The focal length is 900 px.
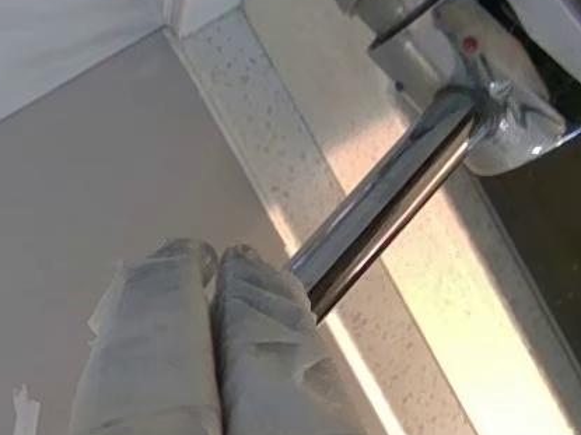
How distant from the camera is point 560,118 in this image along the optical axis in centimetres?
15.4

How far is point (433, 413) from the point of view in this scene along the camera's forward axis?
541mm

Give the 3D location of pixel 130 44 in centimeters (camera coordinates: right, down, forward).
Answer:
(-9.7, -10.4, 54.9)

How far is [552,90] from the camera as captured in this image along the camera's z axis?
152 mm

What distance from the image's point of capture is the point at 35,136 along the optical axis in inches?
21.30

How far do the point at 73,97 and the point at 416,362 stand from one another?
0.842ft

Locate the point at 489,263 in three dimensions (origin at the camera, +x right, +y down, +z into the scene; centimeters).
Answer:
(8.8, 2.2, 43.7)

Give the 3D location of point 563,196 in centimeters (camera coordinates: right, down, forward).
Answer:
(11.8, -0.8, 43.7)

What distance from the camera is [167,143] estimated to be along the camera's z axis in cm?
55.6

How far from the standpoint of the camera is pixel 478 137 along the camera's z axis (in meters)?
0.159

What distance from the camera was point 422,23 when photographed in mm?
150

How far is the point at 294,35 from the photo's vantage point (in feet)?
1.625

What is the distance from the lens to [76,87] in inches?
21.46

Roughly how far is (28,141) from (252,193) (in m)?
0.140

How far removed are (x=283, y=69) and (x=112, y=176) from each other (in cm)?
11.8

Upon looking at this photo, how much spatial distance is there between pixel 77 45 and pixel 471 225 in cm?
22.7

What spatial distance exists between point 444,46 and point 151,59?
16.65 inches
